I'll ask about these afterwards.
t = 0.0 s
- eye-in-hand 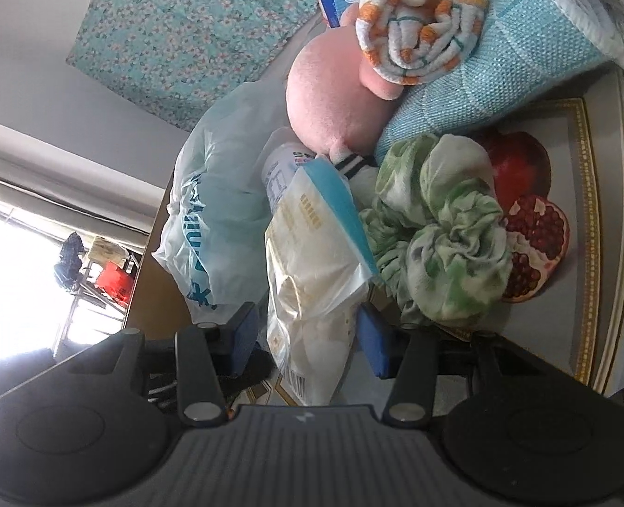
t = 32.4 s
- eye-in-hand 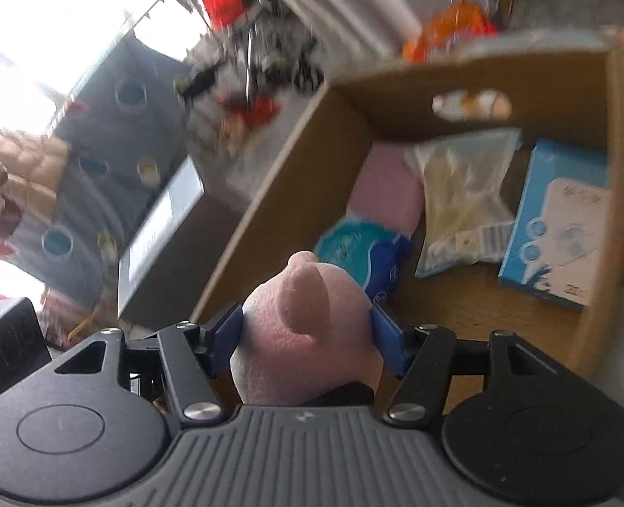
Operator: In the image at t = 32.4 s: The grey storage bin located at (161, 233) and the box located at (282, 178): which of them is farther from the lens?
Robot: grey storage bin
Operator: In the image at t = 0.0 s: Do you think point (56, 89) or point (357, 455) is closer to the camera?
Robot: point (357, 455)
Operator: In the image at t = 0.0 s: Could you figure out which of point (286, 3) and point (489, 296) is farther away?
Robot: point (286, 3)
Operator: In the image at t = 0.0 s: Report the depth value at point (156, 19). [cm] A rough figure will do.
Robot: 157
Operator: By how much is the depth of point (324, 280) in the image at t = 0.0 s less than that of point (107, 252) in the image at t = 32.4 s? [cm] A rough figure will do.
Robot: 194
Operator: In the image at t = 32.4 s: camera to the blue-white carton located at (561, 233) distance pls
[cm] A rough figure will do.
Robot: 20
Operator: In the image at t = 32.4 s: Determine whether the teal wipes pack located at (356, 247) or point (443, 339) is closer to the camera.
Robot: point (443, 339)
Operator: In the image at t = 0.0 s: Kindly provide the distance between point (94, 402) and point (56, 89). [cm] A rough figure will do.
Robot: 252
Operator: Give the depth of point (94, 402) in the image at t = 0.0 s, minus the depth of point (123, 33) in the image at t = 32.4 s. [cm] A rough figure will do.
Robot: -173
